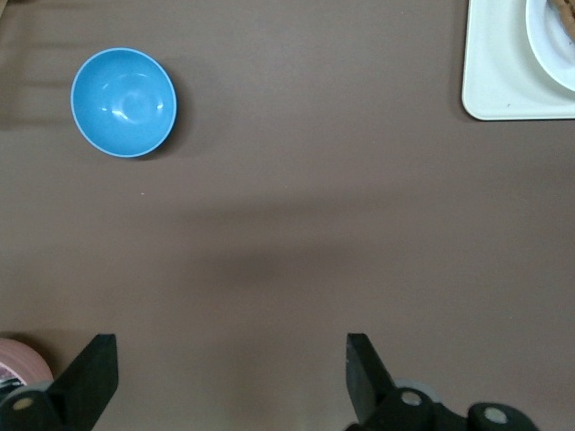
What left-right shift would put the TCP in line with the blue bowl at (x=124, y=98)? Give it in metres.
left: 0.168

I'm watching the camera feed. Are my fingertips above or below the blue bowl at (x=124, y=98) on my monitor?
below

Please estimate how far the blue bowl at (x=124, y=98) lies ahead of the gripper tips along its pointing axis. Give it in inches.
14.5

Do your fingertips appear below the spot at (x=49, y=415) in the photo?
no

